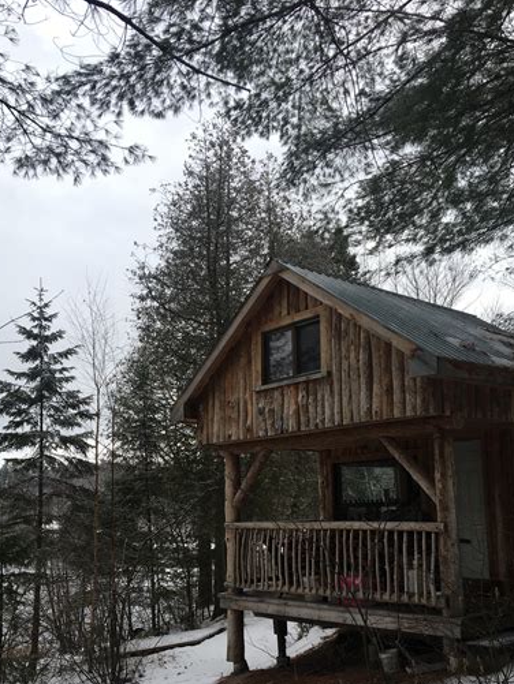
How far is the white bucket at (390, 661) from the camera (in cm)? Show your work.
Edges: (390, 649), (390, 675)
True size ≈ 34.1 cm
Apparent size = 675 - 649 = 26 px
Focal length ≈ 620 px
Distance from the camera = focal length × true size / apparent size = 620 × 34.1 / 26 = 813.2 cm
